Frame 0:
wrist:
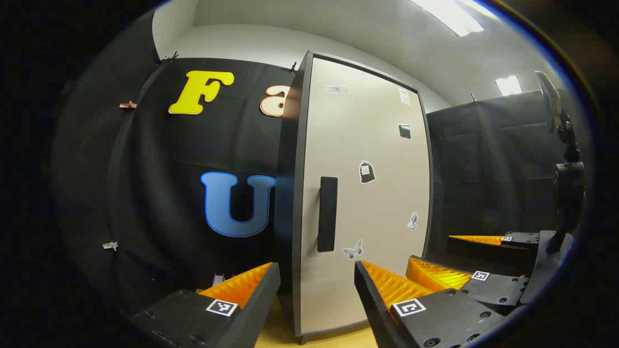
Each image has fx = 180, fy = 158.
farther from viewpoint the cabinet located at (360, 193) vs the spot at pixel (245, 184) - The spot at pixel (245, 184).
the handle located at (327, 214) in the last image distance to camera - 29.6 centimetres.
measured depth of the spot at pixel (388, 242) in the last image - 35.9 centimetres.
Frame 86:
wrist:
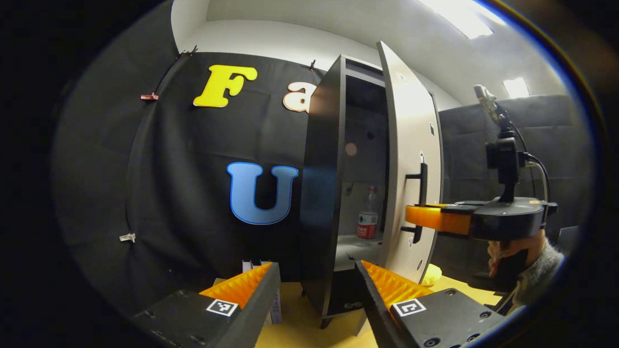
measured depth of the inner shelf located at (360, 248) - 52.6 centimetres.
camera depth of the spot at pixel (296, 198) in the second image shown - 82.0 centimetres.
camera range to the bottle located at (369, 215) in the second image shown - 54.7 centimetres.
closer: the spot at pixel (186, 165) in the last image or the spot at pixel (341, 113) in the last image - The spot at pixel (341, 113) in the last image.
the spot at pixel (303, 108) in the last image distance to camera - 88.7 centimetres.
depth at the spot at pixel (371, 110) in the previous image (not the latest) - 38.8 centimetres.
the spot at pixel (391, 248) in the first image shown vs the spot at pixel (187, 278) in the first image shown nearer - The spot at pixel (391, 248) in the first image shown.
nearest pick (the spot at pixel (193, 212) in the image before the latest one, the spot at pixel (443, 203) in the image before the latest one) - The spot at pixel (193, 212) in the image before the latest one.
